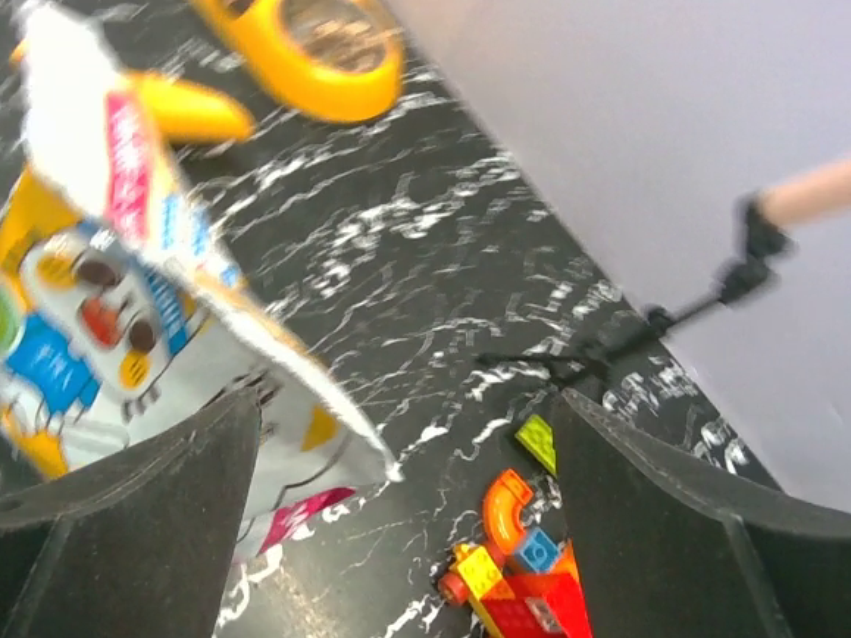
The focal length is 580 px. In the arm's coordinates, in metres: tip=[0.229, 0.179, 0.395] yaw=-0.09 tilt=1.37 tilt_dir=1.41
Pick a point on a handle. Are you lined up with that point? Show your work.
Handle: pixel (844, 184)
Going straight down, the gripper lands at: (302, 502)
Error right in the image ≈ 0.312 m
Error up in the image ≈ 0.202 m
Image right, in the arm's axes = (cos(yaw), sin(yaw)) = (cos(-0.09), sin(-0.09)) = (0.996, -0.090)
Image up, in the arm's axes = (-sin(yaw), cos(yaw)) = (0.090, 0.996)
Move = error right * image right + error up * image up = 0.312 * (0.996, -0.090) + 0.202 * (0.090, 0.996) = (0.329, 0.173) m
Target = tip + move = (0.229, 0.179) + (0.329, 0.173) = (0.558, 0.352) m
Distance to move = sqrt(0.329^2 + 0.173^2) = 0.372 m
Lined up (within 0.02 m)? 0.372 >= 0.02, so no
